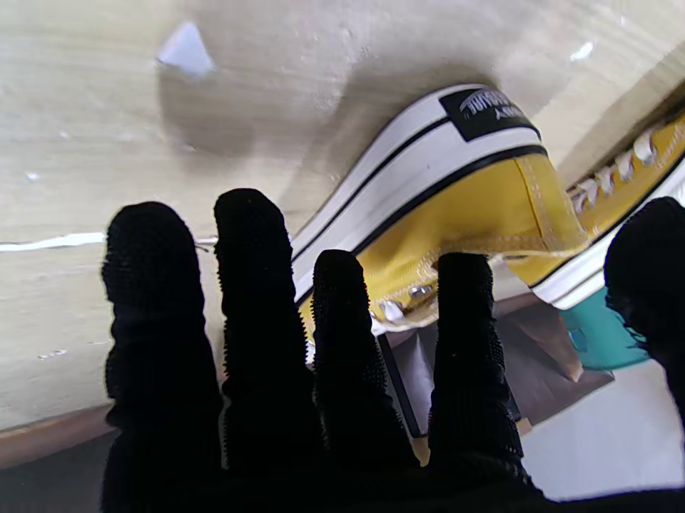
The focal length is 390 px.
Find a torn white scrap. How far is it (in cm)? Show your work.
Position in the image: (182, 54)
Edge pixels: (172, 33), (193, 77)
Apparent size = √((193 − 172)² + (77 − 33)²) = 49 px
Real size ≈ 1.2 cm
Distance from the camera = focal length × real size / apparent size = 390 × 1.2 / 49 = 9.6 cm
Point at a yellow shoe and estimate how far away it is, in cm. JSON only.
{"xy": [452, 187], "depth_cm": 13.4}
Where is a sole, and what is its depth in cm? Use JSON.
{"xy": [429, 148], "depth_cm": 13.8}
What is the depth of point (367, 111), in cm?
14.1
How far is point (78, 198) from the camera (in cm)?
12.9
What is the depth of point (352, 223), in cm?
16.4
